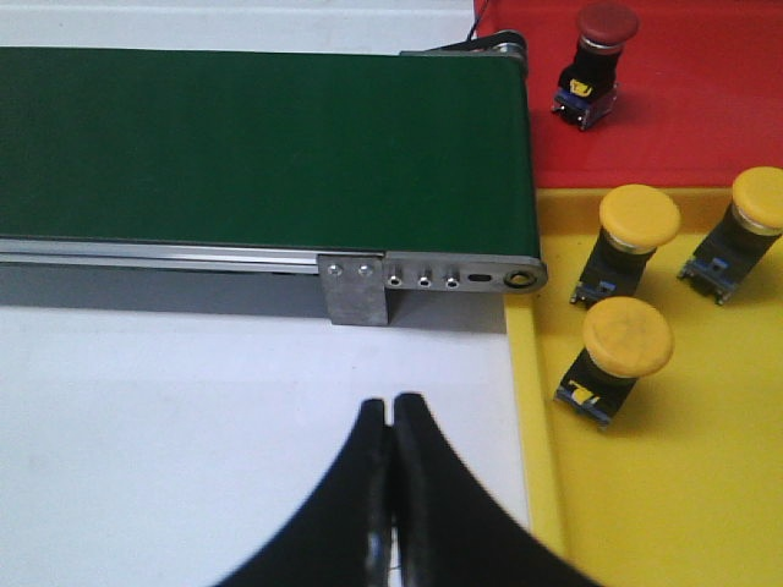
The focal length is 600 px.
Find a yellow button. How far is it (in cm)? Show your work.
Pixel: (629, 341)
Endpoints: (584, 337), (672, 337)
Apparent size = 672 - 584 = 88 px
Physical size ≈ 3.6 cm
Distance = focal length * physical size / apparent size = 600 * 3.6 / 88 = 24.5 cm
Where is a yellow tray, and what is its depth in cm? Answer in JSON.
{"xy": [667, 498], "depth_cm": 29.5}
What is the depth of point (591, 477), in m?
0.30
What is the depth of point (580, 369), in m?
0.29
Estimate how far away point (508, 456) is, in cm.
31.3
